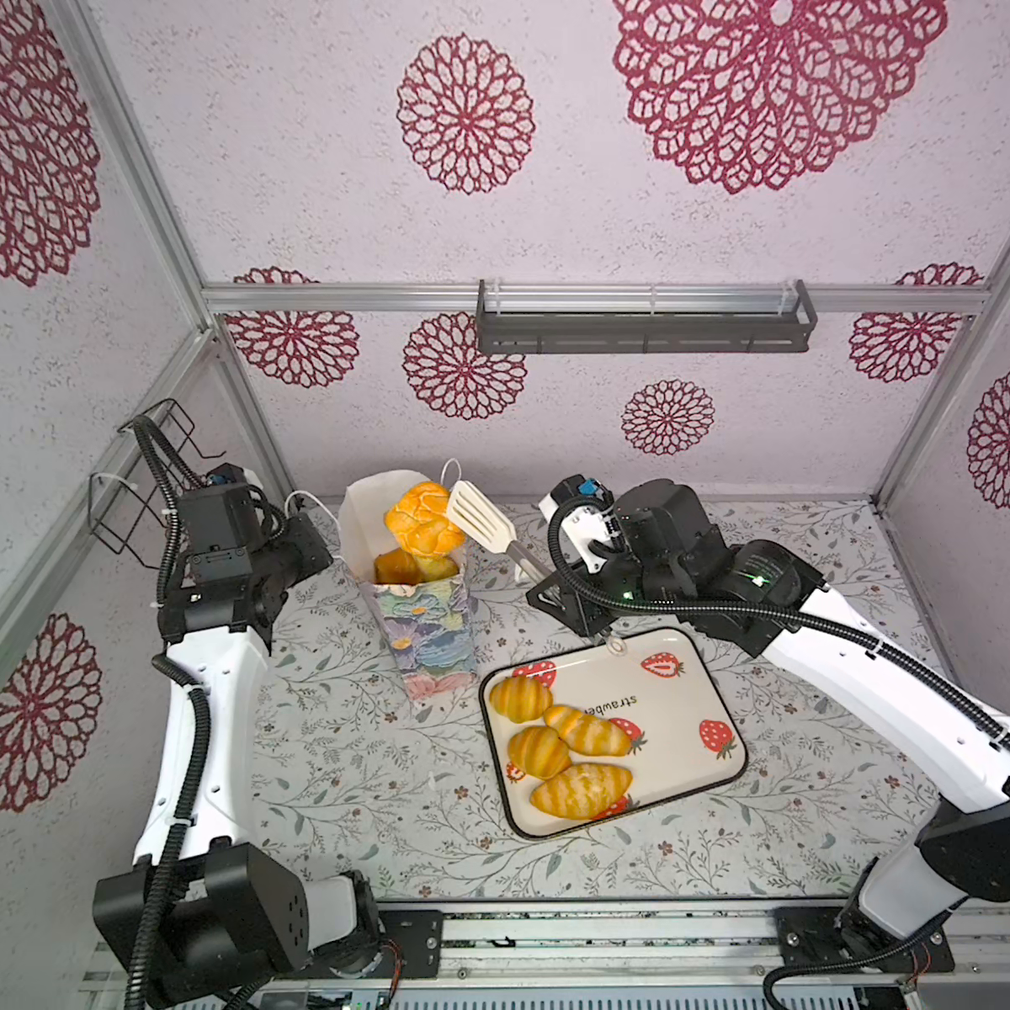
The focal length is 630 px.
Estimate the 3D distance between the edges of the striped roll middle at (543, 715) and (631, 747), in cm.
13.5
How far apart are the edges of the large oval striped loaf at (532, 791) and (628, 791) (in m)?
0.130
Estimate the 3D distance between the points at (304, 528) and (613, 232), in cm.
59.4
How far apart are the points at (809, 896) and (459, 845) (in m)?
0.456
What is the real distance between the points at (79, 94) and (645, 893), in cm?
117.7
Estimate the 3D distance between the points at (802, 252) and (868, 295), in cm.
12.7
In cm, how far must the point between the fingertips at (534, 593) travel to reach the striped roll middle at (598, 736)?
31.5
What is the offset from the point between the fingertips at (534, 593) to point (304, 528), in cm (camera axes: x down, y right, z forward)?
-7.2, -25.2, 0.2
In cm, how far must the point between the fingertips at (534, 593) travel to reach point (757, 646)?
26.5
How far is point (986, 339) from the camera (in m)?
0.985
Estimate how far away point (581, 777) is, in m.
0.841
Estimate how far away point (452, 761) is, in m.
0.908
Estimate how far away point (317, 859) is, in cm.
82.4
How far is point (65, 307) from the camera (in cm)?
71.0
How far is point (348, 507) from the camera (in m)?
0.893
